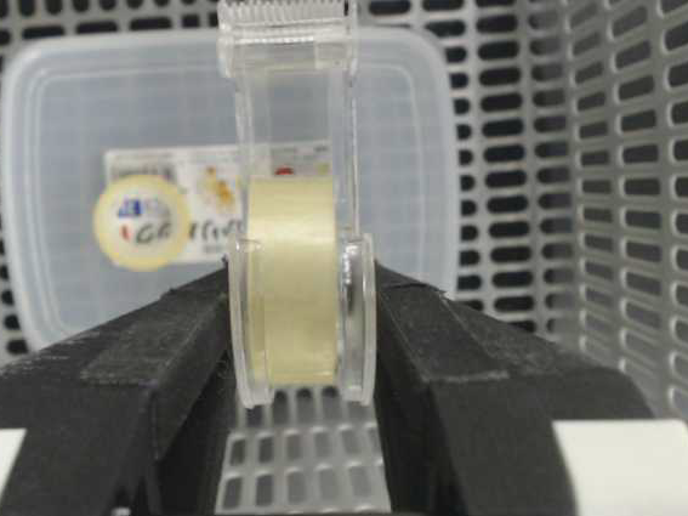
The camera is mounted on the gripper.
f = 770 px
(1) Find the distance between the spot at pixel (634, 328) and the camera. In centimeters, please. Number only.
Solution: 38.9
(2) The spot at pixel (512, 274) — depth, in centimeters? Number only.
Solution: 46.0
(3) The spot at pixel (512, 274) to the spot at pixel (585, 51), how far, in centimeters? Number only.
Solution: 13.2
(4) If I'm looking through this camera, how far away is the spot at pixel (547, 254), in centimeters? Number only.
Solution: 45.7
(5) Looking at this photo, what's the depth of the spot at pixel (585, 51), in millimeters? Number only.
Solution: 407
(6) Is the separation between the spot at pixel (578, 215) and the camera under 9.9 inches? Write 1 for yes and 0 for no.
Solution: 0
